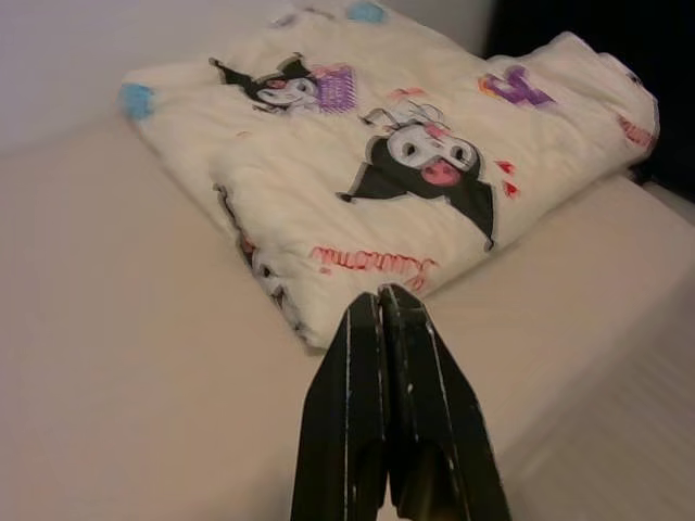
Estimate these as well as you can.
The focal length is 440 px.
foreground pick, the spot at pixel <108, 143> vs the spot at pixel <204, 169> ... The spot at pixel <204, 169>.
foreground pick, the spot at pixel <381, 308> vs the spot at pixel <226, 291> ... The spot at pixel <381, 308>.
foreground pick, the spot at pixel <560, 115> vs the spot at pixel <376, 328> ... The spot at pixel <376, 328>.
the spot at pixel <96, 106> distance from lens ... 81.6 centimeters.
